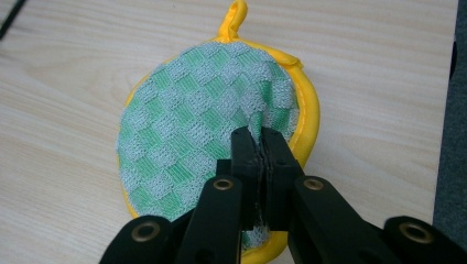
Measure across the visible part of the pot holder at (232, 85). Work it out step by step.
Actual span ≈ 12.5 cm
Edge pixels: (126, 204), (297, 59)
Span in pixels = √((297 − 126)² + (204 − 59)²) = 224 px
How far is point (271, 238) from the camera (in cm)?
9.8
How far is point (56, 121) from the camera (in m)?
0.179
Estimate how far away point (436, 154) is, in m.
0.143
